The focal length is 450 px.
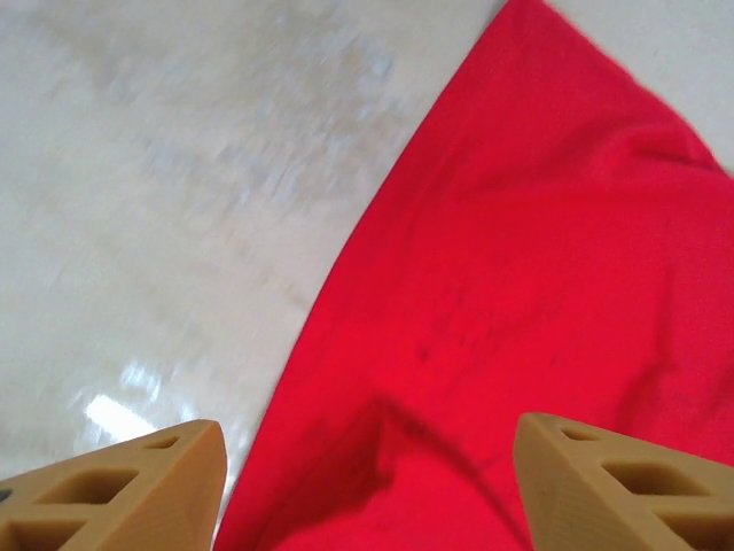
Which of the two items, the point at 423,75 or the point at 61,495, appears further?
the point at 423,75

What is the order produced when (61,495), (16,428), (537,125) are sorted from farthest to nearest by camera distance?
1. (537,125)
2. (16,428)
3. (61,495)

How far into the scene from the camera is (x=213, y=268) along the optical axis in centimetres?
20.4

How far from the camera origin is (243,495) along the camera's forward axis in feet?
0.680

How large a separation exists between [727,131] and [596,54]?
0.292 ft

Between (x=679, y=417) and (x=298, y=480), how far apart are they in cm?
20.7

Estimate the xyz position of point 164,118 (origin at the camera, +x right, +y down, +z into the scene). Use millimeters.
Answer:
(-89, -69, 199)

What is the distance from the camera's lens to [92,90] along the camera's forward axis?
194 mm

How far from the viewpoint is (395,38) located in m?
0.215

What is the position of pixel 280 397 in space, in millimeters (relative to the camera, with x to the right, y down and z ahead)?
(-38, 59, 210)

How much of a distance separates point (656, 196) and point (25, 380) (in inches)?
12.54

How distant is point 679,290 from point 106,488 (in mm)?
274

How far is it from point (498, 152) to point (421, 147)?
0.039 metres

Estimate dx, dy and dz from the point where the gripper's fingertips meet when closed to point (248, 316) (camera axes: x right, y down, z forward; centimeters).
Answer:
(-5.4, -1.4, 11.3)

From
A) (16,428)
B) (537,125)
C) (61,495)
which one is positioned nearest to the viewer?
(61,495)

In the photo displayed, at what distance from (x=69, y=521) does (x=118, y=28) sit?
20.8 cm

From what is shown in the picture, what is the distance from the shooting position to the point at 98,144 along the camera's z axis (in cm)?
19.5

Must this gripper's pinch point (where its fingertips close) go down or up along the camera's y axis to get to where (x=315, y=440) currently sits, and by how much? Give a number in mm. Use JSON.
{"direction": "down", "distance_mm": 45}

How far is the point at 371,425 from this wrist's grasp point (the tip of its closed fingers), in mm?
129

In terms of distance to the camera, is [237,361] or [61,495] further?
[237,361]

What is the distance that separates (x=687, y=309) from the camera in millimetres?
242

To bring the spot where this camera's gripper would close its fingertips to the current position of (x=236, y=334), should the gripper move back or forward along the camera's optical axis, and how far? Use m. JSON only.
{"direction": "forward", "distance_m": 0.113}

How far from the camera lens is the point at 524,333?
22.8cm

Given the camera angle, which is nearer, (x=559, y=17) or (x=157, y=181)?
(x=157, y=181)

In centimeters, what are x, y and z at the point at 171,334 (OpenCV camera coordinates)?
(-8.7, 2.8, 20.2)

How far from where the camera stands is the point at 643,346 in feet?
0.781

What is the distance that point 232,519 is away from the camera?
206mm
